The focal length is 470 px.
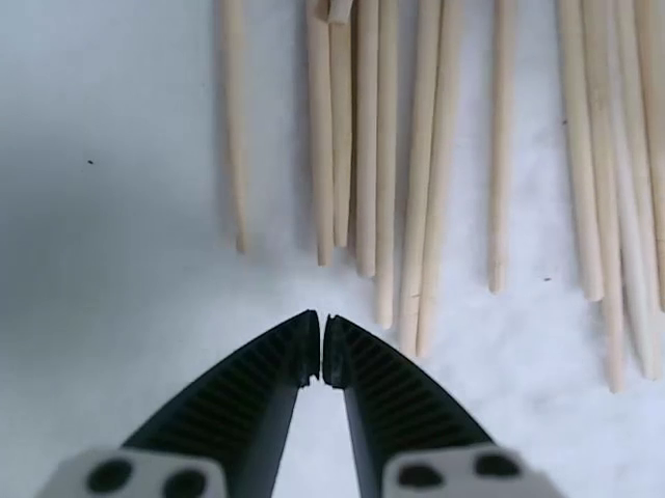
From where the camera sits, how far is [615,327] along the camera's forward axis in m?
0.152

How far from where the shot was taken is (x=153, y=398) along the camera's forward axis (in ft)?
0.464

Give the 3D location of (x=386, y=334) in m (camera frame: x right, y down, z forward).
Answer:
(0.014, 0.027, 0.147)

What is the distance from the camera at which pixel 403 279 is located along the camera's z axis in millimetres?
143

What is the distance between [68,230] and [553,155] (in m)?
0.140

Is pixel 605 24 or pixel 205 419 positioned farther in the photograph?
pixel 605 24

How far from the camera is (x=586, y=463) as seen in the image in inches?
6.52

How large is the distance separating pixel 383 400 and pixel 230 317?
6.2 centimetres

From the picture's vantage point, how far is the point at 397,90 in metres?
0.131

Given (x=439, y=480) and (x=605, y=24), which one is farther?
(x=605, y=24)

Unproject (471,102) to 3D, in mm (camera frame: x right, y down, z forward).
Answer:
(37, -42, 134)

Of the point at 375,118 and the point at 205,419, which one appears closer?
the point at 205,419

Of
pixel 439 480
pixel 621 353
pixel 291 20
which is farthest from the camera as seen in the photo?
pixel 621 353

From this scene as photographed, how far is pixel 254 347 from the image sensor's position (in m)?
0.110

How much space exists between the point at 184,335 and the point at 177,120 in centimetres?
6.1

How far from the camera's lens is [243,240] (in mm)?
135

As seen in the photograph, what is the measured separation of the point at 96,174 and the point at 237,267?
4.5 centimetres

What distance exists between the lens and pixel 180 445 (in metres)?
0.081

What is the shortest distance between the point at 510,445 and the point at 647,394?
51 millimetres

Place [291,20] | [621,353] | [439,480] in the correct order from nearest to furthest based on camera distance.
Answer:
[439,480], [291,20], [621,353]

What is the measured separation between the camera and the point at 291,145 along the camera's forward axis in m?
0.131

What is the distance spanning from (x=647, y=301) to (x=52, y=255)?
180mm

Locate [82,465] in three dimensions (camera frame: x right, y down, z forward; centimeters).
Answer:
(-4.0, 3.3, 7.2)
